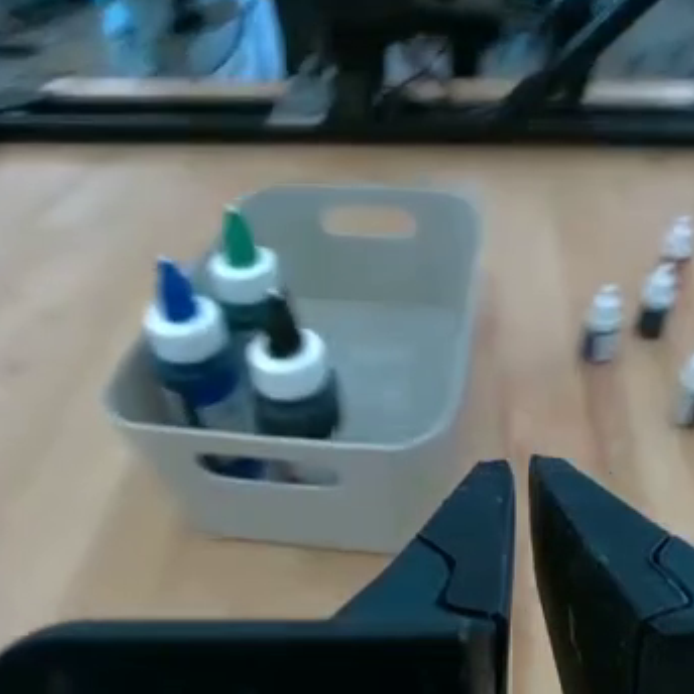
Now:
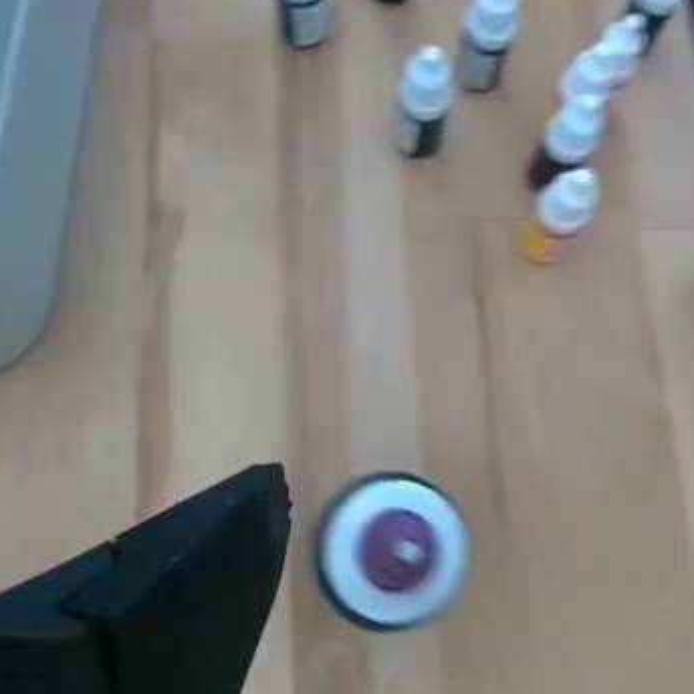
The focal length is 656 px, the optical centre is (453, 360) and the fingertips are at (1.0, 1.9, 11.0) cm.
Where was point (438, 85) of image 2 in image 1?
out of view
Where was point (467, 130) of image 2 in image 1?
out of view
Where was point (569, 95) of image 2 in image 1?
out of view
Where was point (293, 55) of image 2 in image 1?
[590, 368]
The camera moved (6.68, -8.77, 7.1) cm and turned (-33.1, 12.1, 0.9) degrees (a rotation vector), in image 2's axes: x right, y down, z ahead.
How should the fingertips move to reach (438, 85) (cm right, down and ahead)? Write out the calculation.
In image 1: out of view, so can't triangulate
Depth ≈ 22.9 cm
Right of the camera = (x - centre x) × depth / focal length = (438 - 453) × 22.9 / 656 = -0.5 cm
Down from the camera = (y - centre y) × depth / focal length = (85 - 360) × 22.9 / 656 = -9.6 cm
Offset = (right, down, depth) - fingertips = (-0.5, -9.6, 22.9) - (1.0, 1.9, 11.0) = (-1.5, -11.5, 11.9) cm
Between the fingers? no
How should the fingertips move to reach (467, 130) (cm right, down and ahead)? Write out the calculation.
In image 1: out of view, so can't triangulate
Depth ≈ 27.1 cm
Right of the camera = (x - centre x) × depth / focal length = (467 - 453) × 27.1 / 656 = 0.6 cm
Down from the camera = (y - centre y) × depth / focal length = (130 - 360) × 27.1 / 656 = -9.5 cm
Offset = (right, down, depth) - fingertips = (0.6, -9.5, 27.1) - (1.0, 1.9, 11.0) = (-0.4, -11.4, 16.1) cm
Between the fingers? no
